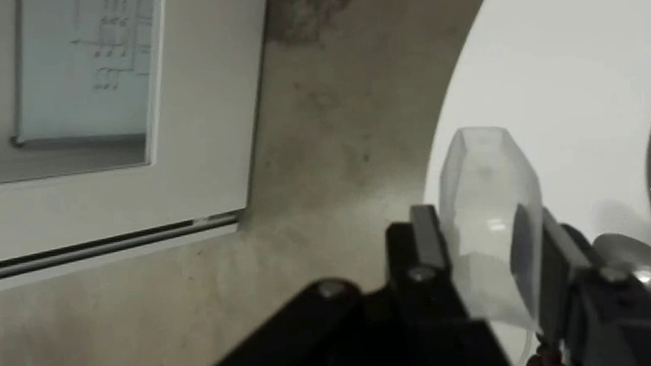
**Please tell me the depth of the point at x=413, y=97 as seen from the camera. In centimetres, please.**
138.6 cm.

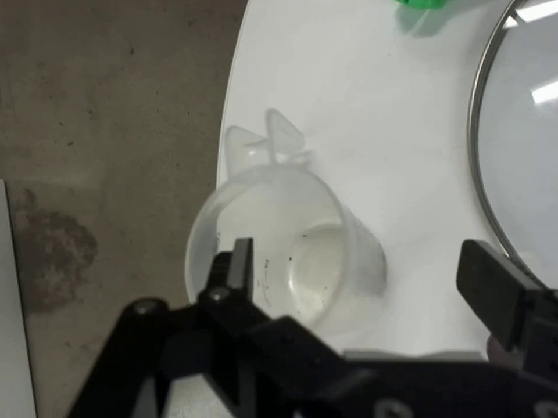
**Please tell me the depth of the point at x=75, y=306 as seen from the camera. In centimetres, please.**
123.5 cm.

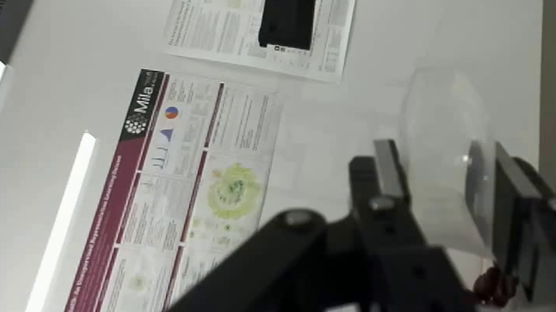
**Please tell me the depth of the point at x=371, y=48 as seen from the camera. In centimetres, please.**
172.8 cm.

